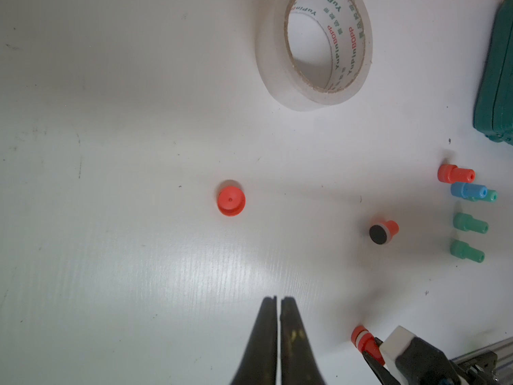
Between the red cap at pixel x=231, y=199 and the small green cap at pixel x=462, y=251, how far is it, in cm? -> 38.2
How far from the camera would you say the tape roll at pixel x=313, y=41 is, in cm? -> 23.0
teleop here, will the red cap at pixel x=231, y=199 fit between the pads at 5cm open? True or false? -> True
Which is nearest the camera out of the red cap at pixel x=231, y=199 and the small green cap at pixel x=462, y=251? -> red cap
